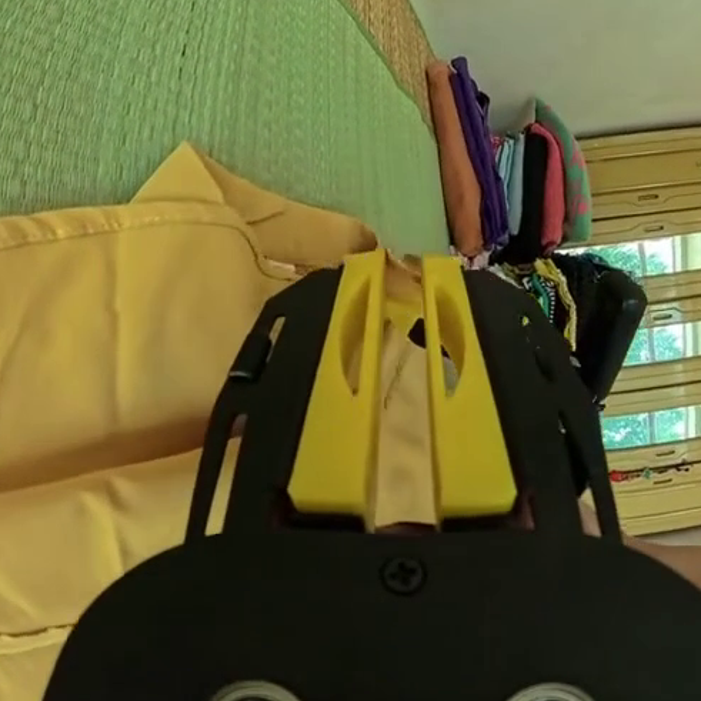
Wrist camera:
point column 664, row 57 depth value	0.897 meters.
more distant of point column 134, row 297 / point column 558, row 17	Point column 558, row 17.
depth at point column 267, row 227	0.289 meters.
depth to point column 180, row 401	0.188 meters.
